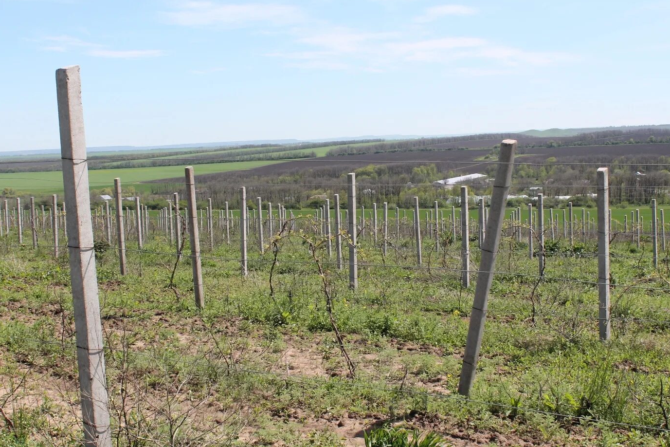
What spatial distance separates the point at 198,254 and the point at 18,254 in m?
9.71

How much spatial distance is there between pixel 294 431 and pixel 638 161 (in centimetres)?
2685

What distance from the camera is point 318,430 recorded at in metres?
4.77

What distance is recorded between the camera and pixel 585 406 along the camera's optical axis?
4.92 meters

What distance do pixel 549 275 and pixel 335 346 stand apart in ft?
21.3

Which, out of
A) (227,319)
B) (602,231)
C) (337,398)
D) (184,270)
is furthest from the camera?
(184,270)

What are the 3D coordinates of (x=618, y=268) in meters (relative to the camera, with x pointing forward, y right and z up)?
(13.21, 6.01, -0.95)

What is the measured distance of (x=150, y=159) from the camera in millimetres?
5771

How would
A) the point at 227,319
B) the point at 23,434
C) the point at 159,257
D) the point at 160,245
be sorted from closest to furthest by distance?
the point at 23,434 → the point at 227,319 → the point at 159,257 → the point at 160,245

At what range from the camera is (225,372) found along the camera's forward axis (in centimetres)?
561

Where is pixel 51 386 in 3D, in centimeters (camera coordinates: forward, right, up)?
(557, -253, -145)

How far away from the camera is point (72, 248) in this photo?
3410mm

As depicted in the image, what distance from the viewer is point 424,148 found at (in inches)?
1307

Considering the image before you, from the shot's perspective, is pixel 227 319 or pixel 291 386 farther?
pixel 227 319

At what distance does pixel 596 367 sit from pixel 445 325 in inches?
83.6

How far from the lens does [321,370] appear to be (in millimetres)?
6234

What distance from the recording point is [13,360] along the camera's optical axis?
242 inches

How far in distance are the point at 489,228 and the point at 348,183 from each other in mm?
5074

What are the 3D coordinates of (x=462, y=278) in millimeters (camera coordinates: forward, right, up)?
(11130, 2283, -977)

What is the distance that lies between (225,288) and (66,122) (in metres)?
7.02

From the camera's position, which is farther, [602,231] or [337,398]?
[602,231]

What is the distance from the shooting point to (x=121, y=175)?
108ft

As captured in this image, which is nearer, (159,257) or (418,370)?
(418,370)
